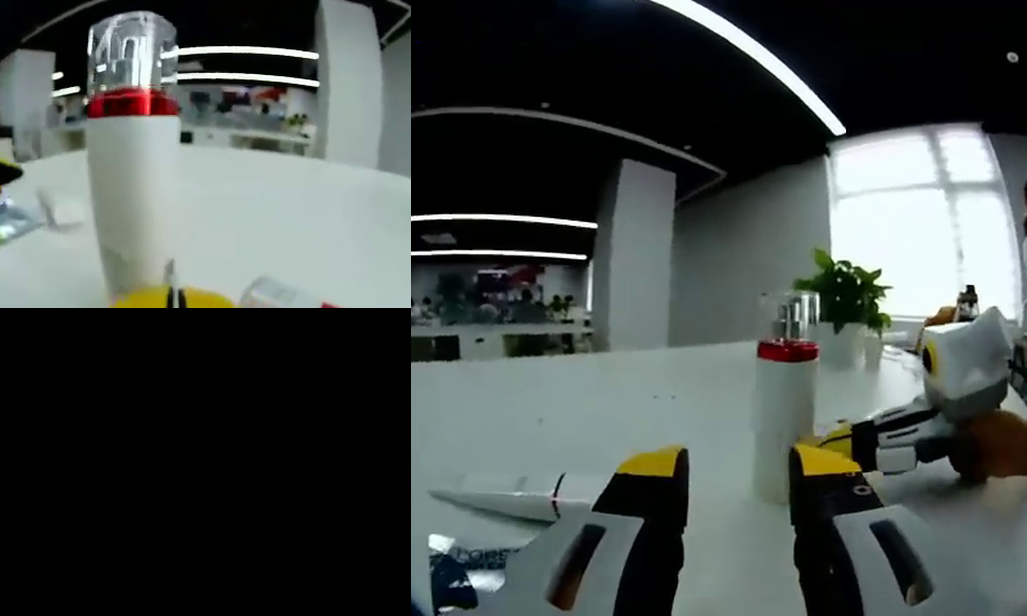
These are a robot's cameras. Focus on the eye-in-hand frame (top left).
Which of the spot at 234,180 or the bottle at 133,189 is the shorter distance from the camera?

the bottle at 133,189

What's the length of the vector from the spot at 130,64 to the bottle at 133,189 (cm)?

5.3 centimeters

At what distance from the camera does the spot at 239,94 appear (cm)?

509.6 centimeters

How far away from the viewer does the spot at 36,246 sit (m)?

0.163 meters

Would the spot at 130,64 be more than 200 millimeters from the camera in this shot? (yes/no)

no

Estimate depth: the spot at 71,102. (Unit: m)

4.546 meters

